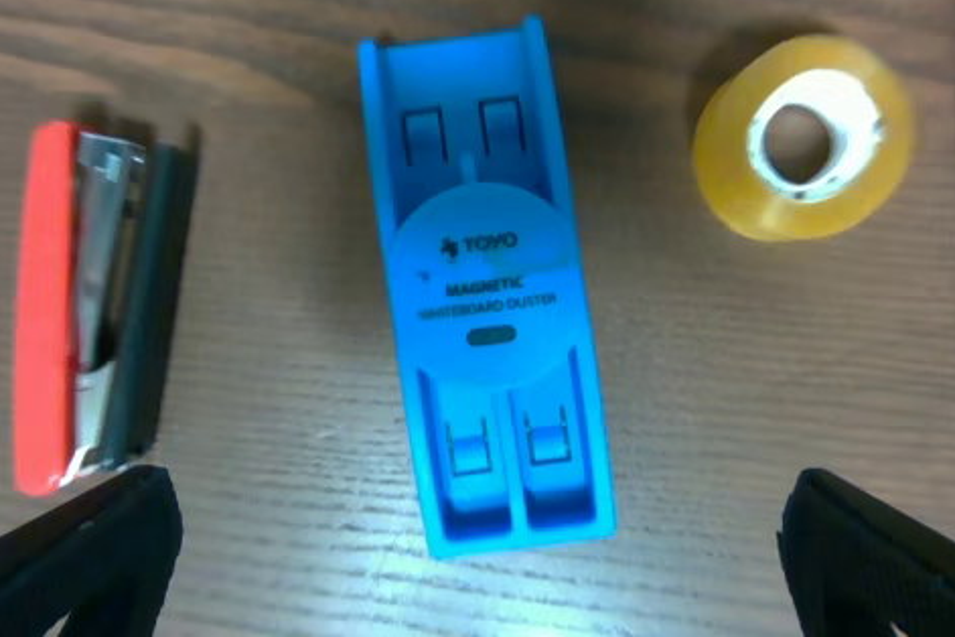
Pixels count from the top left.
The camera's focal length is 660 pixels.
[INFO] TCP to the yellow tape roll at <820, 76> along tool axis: 11.5 cm
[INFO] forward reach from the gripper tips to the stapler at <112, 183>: 10.5 cm
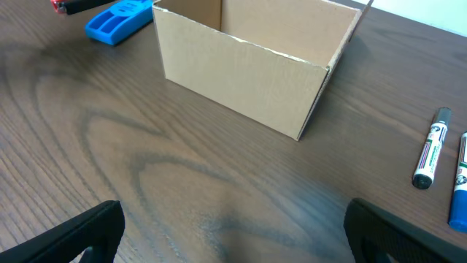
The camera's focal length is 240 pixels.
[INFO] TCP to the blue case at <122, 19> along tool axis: 33.3 cm
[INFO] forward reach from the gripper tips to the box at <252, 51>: 15.4 cm
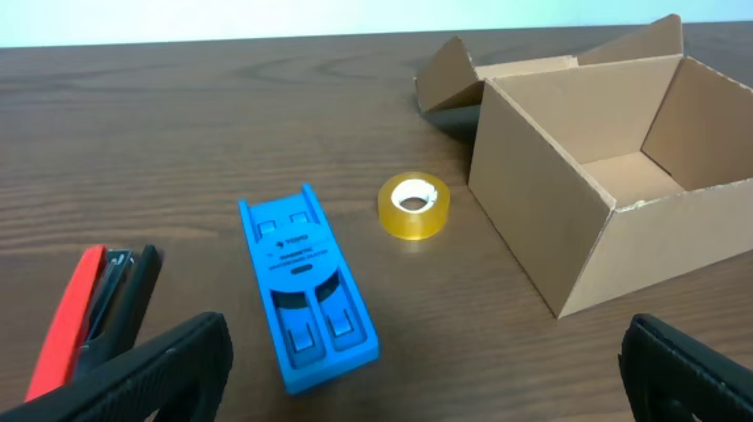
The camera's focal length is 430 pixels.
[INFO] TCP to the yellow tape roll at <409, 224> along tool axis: 19.3 cm
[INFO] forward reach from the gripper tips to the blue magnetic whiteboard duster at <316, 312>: 11.1 cm
